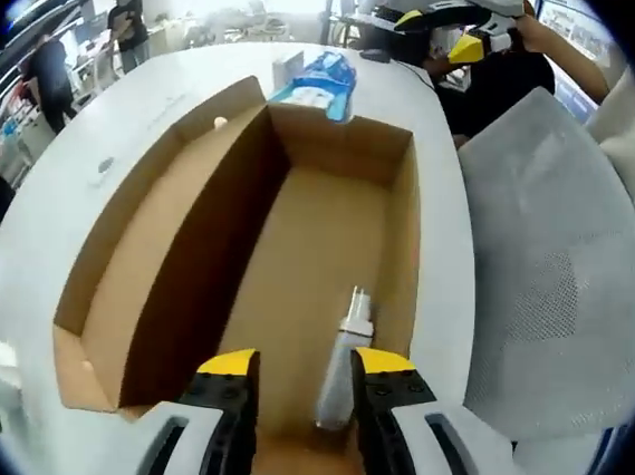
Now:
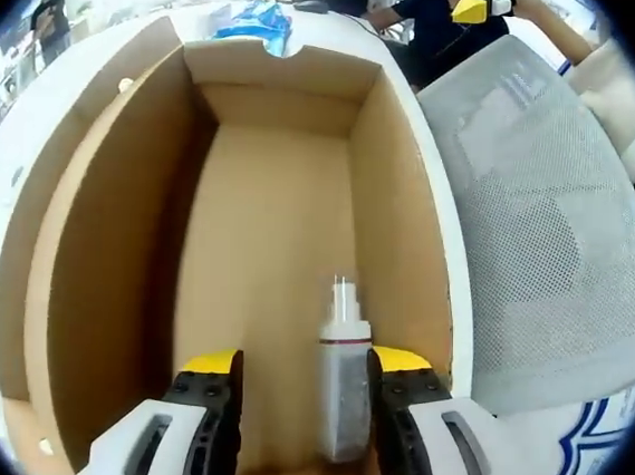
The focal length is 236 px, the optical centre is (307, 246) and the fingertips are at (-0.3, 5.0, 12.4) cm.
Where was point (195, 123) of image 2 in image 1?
[273, 163]
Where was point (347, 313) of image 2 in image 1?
[360, 315]
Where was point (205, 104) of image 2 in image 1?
[282, 149]
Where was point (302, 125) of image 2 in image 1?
[354, 174]
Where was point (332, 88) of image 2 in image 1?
[375, 149]
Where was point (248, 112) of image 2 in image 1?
[313, 159]
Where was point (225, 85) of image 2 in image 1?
[297, 137]
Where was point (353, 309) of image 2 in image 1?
[364, 312]
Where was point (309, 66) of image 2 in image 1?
[358, 131]
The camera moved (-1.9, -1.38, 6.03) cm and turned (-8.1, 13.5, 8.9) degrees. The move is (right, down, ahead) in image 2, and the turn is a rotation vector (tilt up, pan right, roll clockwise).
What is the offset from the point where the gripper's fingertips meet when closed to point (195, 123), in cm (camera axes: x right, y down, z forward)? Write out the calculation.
Match in image 1: (273, 163)
Lens distortion: too large to triangulate
Depth ≈ 16.8 cm
Right of the camera ≈ -9.7 cm
Down from the camera ≈ -10.8 cm
From the fingertips = (right, down, depth) − fingertips = (-9.7, -10.8, 16.8) − (-0.3, 5.0, 12.4) = (-9.4, -15.8, 4.4) cm
Between the fingers? no
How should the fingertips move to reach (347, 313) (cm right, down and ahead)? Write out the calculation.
Match in image 1: (360, 315)
Lens distortion: small
Corrected for the turn = (360, 315) rotated by (8.1, -13.5, -8.9) degrees = (310, 274)
Shift in y = 274 − 313 = -39 px
Pixels from centre = 274 − 246 = 28 px
Depth = (focal length × move down − pixels from centre × move ahead) ÷ shift = (236 × (-1.38) − 28 × 6.03) ÷ (-39) = (-325.68 − 168.84) ÷ (-39) = -494.52 ÷ (-39) = 12.7 cm
Right of the camera = (x − centre x) × depth ÷ focal length = (347 − 307) × 12.7 ÷ 236 = 2.2 cm
Down from the camera = (y − centre y) × depth ÷ focal length = (313 − 246) × 12.7 ÷ 236 = 3.6 cm
From the fingertips = (right, down, depth) − fingertips = (2.2, 3.6, 12.7) − (-0.3, 5.0, 12.4) = (2.5, -1.4, 0.3) cm
Between the fingers? maybe
